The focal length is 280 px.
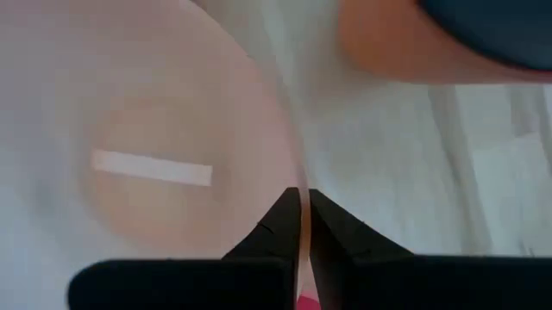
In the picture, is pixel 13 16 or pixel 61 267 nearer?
pixel 13 16

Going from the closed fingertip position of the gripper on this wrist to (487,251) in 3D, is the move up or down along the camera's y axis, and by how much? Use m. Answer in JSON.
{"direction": "down", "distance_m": 0.038}

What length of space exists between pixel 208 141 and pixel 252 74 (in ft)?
0.15

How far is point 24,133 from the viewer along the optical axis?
0.539ft

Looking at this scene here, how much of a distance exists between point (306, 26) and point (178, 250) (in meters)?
0.15

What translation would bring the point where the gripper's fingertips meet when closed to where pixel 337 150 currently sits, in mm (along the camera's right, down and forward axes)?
(25, -22, 51)

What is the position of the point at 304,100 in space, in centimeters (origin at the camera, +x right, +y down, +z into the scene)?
(1.6, -3.1, 15.7)

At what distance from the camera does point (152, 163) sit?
0.17 meters

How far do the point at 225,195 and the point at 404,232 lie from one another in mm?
108

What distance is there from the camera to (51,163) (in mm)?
169

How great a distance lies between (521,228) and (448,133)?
0.07 metres

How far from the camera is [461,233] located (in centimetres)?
16.4

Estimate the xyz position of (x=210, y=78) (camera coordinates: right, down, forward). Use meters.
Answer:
(-0.036, -0.043, 0.156)

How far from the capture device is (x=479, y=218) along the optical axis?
0.16m

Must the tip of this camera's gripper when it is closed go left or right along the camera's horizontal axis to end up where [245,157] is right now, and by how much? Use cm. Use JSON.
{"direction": "left", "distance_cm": 2.8}

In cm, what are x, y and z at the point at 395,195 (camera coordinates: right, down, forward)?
(7.0, 2.3, 16.3)

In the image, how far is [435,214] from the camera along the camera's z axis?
0.16 m

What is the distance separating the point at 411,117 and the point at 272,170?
0.08 meters

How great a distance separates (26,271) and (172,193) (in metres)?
0.10

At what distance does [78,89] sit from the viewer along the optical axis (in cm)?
16.1

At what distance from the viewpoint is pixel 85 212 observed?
0.17m

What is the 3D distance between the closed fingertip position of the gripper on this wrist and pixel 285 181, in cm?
5.2

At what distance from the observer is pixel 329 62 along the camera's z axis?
153 mm
